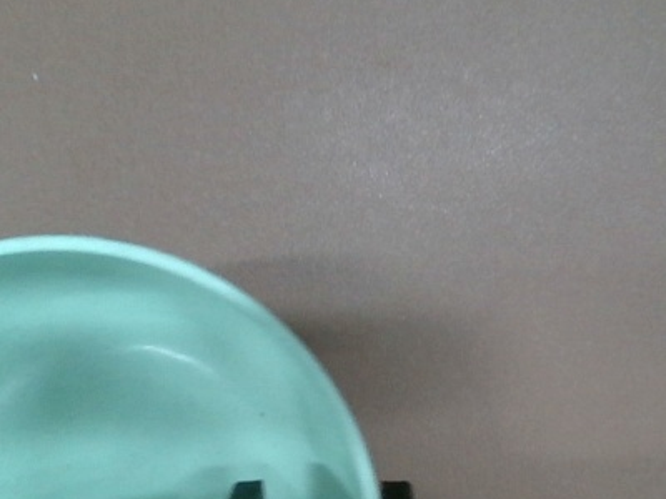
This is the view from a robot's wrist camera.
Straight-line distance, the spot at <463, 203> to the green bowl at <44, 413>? 118 millimeters.
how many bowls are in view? there is one bowl.
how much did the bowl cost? can't tell from the photo
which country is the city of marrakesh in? morocco
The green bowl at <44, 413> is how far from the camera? 154 millimeters.
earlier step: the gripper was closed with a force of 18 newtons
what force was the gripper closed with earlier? 18 newtons
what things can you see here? a green bowl, a brownish surface, dark gripper tips
